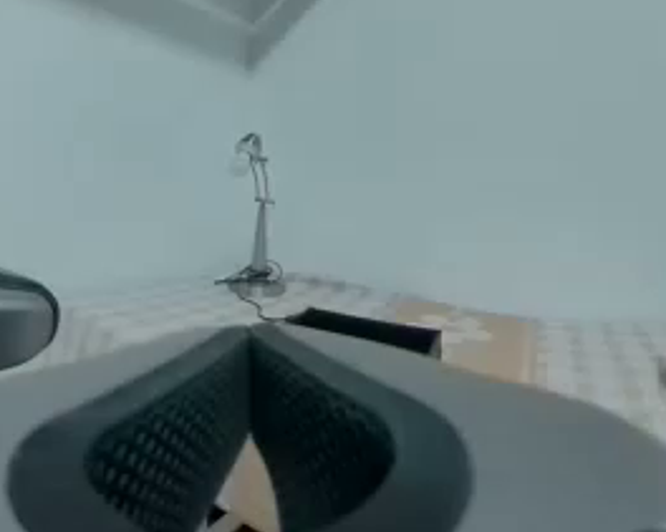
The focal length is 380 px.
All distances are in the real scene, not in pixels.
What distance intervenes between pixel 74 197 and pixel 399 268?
0.848m

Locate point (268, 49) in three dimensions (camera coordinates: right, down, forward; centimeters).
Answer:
(-20.3, -74.3, 115.1)

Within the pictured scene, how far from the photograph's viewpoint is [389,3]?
0.945 m

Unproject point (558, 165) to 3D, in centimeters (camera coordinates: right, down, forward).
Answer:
(53.8, -20.3, 84.6)

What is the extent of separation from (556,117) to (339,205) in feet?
2.020

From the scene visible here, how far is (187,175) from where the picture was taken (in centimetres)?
104.4

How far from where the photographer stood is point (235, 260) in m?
1.282

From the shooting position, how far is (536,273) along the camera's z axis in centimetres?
91.0

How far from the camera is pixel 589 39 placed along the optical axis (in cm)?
75.1

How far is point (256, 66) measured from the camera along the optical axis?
3.887ft

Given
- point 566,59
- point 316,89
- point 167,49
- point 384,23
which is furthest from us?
point 316,89

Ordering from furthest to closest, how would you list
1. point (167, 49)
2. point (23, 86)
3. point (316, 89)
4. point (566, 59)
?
point (316, 89), point (167, 49), point (566, 59), point (23, 86)

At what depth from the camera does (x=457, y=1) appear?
0.863 meters

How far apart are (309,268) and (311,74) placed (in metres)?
0.613

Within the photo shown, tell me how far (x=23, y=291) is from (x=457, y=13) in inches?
43.90

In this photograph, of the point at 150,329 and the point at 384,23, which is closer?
the point at 150,329

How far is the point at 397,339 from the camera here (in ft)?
1.866

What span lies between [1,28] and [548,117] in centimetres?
127.4

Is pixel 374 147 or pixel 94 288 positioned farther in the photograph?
pixel 374 147

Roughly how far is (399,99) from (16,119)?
3.181ft

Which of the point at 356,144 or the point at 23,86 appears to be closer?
the point at 23,86

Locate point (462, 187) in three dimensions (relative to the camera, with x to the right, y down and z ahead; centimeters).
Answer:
(33.1, -18.3, 95.4)

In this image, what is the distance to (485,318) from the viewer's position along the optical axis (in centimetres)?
91.7
